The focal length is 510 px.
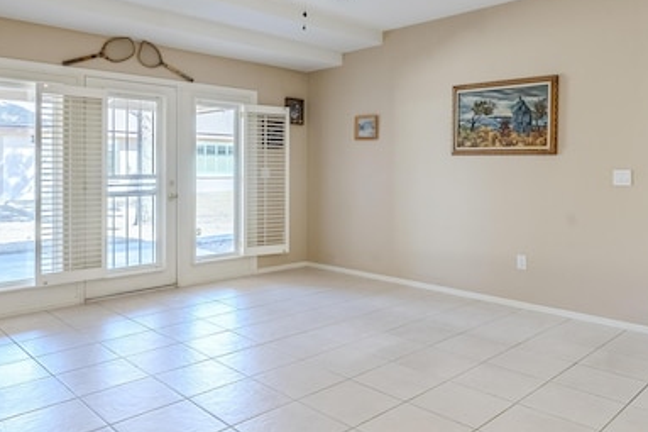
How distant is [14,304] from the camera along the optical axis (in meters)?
4.38

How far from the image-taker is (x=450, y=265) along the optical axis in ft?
16.9

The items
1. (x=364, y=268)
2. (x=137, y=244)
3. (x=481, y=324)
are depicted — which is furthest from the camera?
(x=364, y=268)

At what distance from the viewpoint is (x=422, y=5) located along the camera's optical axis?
4.59 metres

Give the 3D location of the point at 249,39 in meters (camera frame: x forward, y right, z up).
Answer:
(5.08, -0.77, 1.81)

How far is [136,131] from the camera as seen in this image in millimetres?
4975

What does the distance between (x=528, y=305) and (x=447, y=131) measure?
1.80 m

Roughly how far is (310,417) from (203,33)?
3.61 meters

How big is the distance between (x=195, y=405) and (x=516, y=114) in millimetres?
3563

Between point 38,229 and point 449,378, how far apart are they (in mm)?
3514

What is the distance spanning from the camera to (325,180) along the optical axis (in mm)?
6403

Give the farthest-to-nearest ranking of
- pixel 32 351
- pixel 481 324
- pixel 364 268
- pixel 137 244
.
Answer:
1. pixel 364 268
2. pixel 137 244
3. pixel 481 324
4. pixel 32 351

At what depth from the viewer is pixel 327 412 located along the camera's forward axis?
2.74 metres

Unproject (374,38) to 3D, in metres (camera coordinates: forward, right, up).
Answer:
(5.41, 0.55, 1.94)

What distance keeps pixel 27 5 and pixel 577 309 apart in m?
5.04

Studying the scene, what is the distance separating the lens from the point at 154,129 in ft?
16.8

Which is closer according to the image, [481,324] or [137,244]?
[481,324]

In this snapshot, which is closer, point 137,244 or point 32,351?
point 32,351

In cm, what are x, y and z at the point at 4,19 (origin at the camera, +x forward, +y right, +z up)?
(409, -267, 164)

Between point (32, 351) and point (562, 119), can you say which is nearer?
point (32, 351)

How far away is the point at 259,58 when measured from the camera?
18.6 feet

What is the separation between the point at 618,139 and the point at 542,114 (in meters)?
0.63

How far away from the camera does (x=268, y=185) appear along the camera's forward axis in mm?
6068
